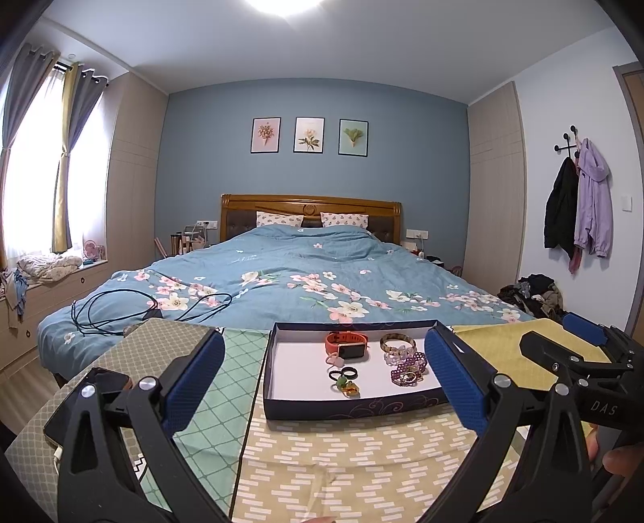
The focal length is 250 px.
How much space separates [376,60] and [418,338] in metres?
2.446

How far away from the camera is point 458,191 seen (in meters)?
2.424

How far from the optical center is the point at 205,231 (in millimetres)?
2451

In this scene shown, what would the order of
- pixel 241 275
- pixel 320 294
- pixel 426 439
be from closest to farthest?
pixel 426 439 → pixel 320 294 → pixel 241 275

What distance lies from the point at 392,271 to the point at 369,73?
2117mm

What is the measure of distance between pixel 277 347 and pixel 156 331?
8.93 inches

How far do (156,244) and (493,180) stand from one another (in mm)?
3749

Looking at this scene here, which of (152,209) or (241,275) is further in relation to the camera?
(152,209)

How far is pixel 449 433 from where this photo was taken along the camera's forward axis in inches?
7.57

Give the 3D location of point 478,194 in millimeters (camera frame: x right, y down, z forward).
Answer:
(1674, -703, 2242)

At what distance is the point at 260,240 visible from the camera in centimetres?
187.2

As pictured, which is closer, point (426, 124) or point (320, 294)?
point (320, 294)

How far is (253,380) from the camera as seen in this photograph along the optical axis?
28.3 centimetres

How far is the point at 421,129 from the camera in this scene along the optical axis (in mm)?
2299

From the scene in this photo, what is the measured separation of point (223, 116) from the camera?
224.4 cm

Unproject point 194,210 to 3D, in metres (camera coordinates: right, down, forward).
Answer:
(-1.428, -0.541, 2.423)

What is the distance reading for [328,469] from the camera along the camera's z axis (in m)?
0.159

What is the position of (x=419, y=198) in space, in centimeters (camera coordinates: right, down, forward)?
(100.8, -65.4, 244.1)

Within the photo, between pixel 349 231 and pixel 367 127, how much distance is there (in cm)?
118.5

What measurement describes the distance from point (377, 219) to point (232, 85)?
2.254 m

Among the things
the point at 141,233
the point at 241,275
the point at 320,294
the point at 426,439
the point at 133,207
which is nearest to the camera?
the point at 426,439

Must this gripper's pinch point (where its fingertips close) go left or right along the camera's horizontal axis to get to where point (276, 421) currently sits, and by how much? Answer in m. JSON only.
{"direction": "left", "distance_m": 0.050}

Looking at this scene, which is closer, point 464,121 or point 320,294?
point 320,294

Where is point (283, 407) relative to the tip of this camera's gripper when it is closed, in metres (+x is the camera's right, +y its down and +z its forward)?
(-0.041, 0.114, 0.086)

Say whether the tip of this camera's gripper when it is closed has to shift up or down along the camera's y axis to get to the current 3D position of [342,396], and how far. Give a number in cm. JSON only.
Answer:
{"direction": "down", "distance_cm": 13.0}

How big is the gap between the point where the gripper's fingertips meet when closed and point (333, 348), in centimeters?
24.0

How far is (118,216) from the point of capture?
1777 millimetres
